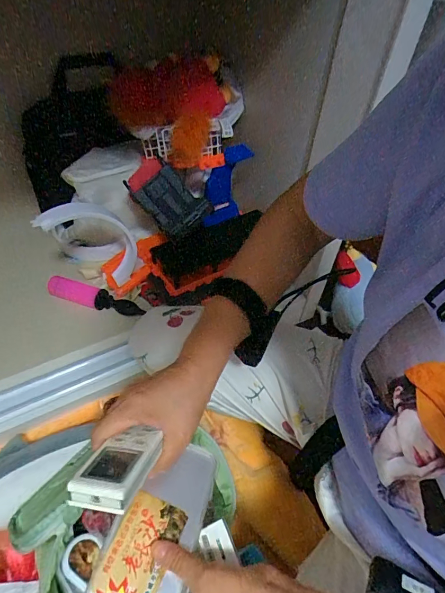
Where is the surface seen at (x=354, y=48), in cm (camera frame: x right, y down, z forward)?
(20.1, -37.8, 55.8)

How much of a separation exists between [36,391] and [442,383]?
665 mm

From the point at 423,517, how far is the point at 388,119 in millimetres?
306

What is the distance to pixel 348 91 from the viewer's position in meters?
0.616

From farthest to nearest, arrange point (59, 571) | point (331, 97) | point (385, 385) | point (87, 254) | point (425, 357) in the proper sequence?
point (87, 254) > point (331, 97) > point (59, 571) > point (385, 385) > point (425, 357)

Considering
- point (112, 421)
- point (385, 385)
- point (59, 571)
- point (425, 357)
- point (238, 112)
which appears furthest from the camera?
point (238, 112)

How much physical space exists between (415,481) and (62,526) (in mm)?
364

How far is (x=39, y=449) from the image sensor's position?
1.951 ft

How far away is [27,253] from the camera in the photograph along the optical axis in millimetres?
912

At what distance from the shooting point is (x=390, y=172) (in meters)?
0.337

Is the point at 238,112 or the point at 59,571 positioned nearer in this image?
the point at 59,571

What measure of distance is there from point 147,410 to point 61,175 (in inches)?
30.28

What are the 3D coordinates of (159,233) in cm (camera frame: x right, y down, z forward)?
(-15.8, -15.7, 91.4)

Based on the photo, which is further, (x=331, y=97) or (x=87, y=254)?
(x=87, y=254)

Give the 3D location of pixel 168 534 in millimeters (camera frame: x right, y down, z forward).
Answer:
(-50, 220, 338)

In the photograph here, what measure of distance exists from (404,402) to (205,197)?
0.720m

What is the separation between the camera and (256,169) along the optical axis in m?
0.844

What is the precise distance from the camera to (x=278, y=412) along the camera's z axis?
500 mm

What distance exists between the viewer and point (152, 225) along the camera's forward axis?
899 mm

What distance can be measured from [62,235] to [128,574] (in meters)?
0.787

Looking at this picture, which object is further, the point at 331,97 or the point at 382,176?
the point at 331,97

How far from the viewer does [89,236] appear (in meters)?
0.912

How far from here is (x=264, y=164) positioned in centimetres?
84.0
